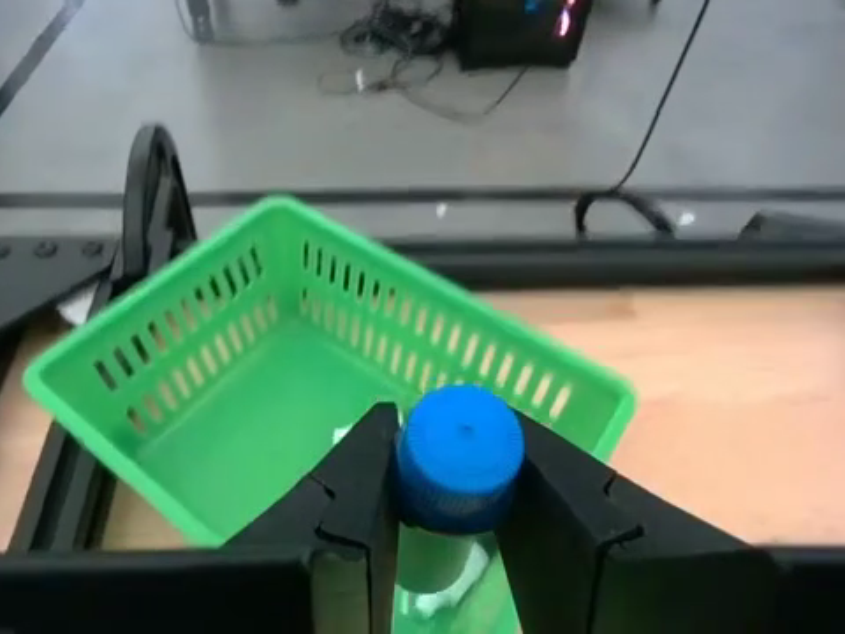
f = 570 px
**Which direction, right or left, would a robot push the green basket @ 293,326 to get it to the blue cap @ 460,449?
a: left b: right**
b

**When the green basket @ 293,326 is moved over to the blue cap @ 460,449, does it end up farther from the camera or closer to it?
a: closer b: farther**
a

**With respect to the image's vertical axis, is the blue cap @ 460,449 displaced down or up from the green basket @ 293,326?
a: up b: down**
b

